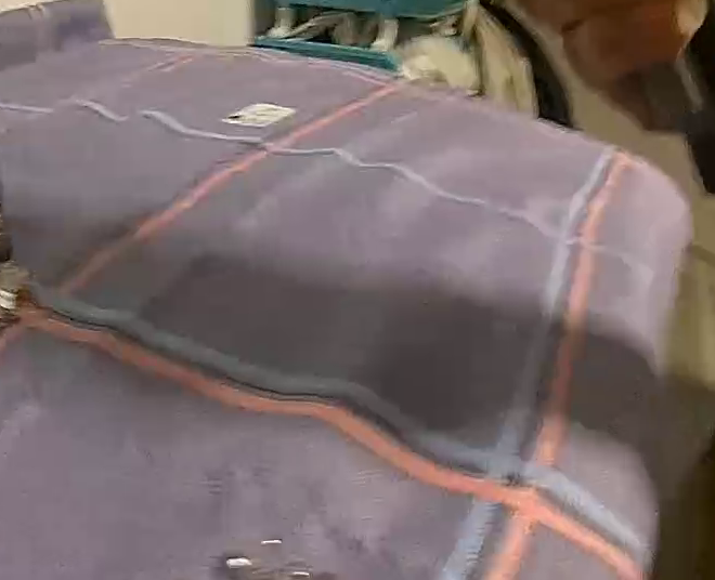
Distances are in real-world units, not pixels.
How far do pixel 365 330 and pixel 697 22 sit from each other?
0.136 meters

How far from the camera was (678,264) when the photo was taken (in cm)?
34.5

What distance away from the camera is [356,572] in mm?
133

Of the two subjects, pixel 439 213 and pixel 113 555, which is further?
pixel 439 213

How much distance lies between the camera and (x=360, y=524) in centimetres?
14.4

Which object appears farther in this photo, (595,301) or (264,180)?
(264,180)

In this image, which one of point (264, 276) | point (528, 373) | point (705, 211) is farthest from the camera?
point (705, 211)

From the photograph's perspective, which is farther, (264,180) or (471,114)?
(471,114)

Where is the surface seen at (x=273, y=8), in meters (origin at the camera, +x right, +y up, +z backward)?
(-0.105, 0.431, -0.932)

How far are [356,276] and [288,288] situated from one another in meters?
0.026

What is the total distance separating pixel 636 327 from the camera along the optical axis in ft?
0.818

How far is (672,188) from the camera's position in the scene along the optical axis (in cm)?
43.6

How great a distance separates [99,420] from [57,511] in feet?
0.103

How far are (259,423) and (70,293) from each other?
0.088 meters

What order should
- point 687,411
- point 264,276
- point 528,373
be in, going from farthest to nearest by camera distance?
point 687,411 → point 264,276 → point 528,373

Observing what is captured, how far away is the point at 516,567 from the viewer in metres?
0.141

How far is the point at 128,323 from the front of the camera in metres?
0.199

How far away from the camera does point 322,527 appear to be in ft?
0.465

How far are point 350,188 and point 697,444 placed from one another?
1.233 meters

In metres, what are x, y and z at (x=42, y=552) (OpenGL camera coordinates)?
(-0.069, -0.055, -0.125)

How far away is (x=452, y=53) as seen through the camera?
3.412 feet

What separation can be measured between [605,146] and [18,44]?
0.483m

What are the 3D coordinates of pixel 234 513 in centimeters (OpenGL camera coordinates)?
(-2.8, -5.1, -14.2)
